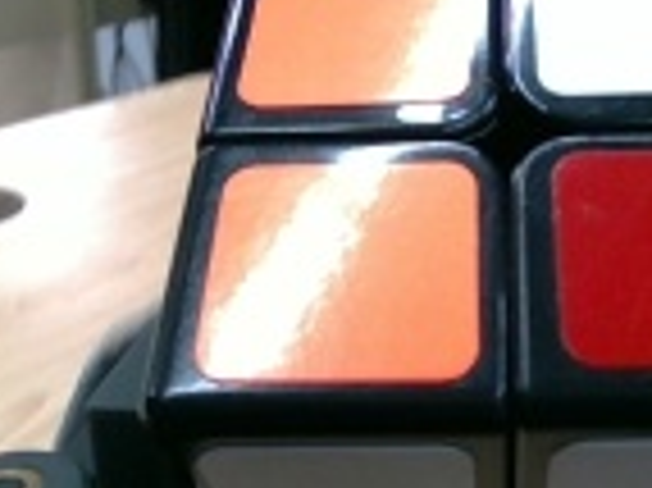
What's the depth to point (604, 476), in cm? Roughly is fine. Around 6 centimeters.
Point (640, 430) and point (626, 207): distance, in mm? Around 16 millimeters.
